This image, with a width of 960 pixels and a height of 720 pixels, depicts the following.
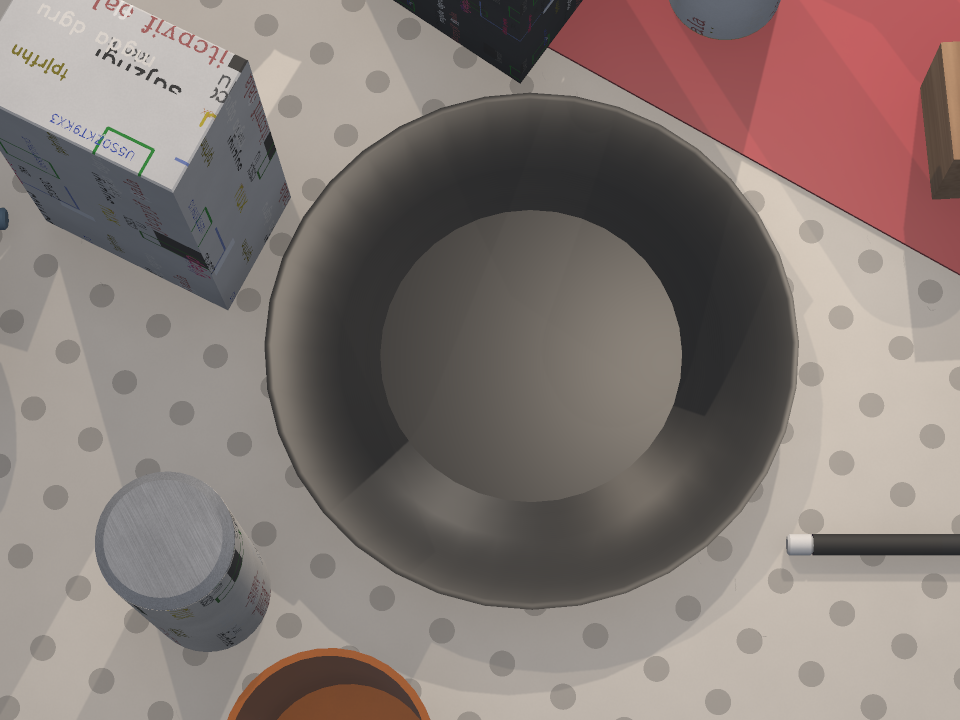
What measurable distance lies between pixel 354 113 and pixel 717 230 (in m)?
0.175

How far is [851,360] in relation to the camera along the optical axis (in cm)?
100.1

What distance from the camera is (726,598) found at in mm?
976

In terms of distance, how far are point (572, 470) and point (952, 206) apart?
0.210m

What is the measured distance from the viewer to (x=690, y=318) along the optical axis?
1001mm

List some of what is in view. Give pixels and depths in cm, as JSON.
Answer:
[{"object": "box", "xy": [140, 140], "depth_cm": 85.8}]

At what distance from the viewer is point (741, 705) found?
3.164 feet

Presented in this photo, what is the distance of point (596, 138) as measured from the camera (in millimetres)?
1012

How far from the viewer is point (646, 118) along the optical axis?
3.384 feet

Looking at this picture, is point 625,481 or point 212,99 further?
point 625,481

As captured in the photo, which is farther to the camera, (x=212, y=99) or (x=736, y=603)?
(x=736, y=603)

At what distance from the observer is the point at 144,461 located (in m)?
0.996

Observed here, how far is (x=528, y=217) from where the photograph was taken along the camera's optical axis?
101.6cm

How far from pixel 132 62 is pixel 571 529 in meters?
0.277

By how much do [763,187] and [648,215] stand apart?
0.183ft

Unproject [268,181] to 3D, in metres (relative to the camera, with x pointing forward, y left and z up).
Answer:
(0.975, 0.091, 0.077)

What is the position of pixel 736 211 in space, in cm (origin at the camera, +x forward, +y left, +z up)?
(99.9, -11.3, 6.5)
